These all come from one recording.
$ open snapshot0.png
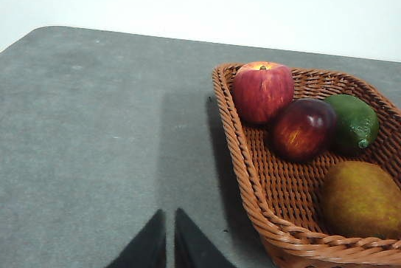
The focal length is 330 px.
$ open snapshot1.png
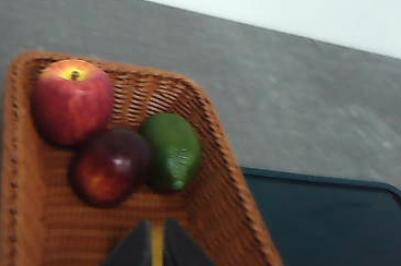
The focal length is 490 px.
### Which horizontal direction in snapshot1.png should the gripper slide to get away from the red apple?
Right

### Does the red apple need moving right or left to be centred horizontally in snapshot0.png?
Left

